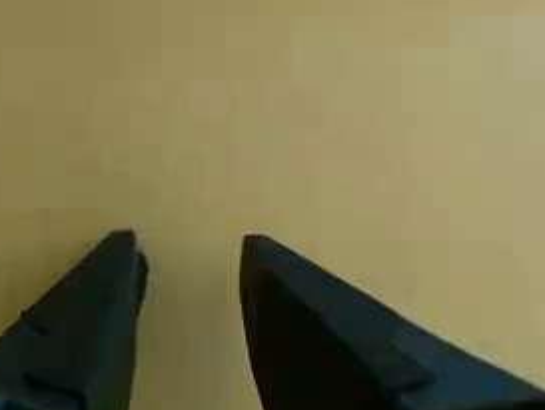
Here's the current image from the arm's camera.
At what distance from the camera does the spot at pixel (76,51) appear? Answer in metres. ~0.105 metres.
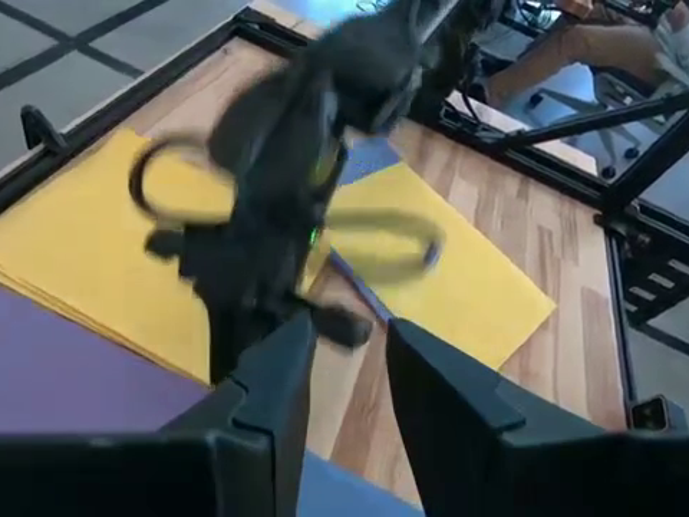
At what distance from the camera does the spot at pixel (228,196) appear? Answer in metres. ~0.575 metres.
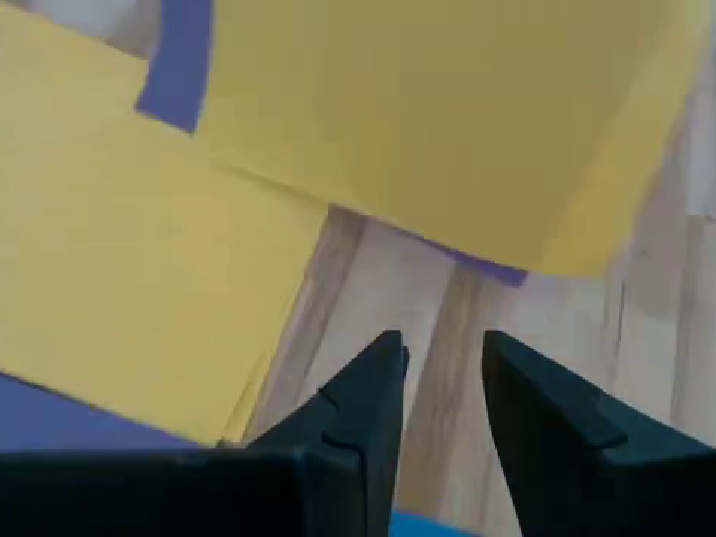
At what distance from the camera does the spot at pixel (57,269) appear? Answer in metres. ~0.320 metres.
